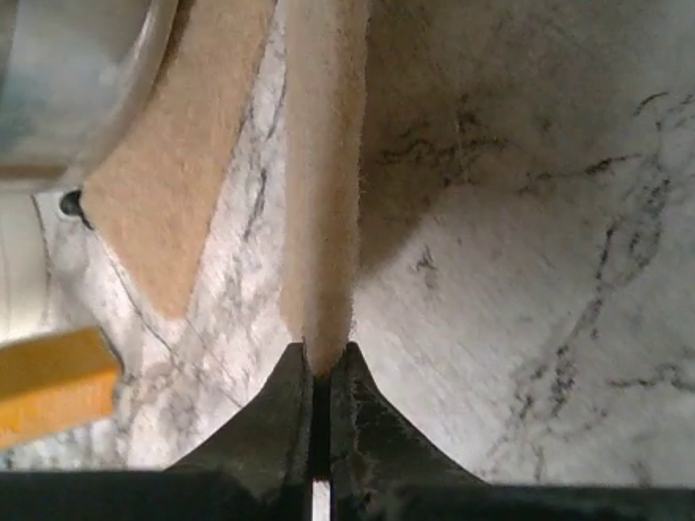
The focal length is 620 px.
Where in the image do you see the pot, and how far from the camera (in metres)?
(62,29), 0.174 metres

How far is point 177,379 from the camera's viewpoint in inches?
11.48

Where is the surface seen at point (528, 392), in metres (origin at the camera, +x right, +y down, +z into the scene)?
(0.046, 0.034, 0.159)

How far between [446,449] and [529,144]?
0.09m

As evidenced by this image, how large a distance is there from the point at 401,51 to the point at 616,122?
6.3 cm

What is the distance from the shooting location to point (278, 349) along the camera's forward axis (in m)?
0.23

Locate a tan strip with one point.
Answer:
(323, 139)

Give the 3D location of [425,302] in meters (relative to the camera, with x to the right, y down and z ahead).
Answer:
(0.022, 0.012, 0.179)

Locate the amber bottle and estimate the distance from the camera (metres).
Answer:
(15, 392), 0.295 metres

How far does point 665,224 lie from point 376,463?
3.53 inches

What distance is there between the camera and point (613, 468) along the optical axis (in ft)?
0.48

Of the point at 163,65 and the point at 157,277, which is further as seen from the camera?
the point at 157,277

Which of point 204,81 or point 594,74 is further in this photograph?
point 204,81

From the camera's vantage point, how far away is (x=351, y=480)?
0.230 ft

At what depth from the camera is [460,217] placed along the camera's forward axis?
0.17m

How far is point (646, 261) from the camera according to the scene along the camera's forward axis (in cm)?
13.5

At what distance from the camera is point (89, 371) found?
1.052 ft

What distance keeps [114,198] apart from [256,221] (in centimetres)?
9.9

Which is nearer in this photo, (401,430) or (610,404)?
(401,430)

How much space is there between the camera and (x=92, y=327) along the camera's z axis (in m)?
0.34
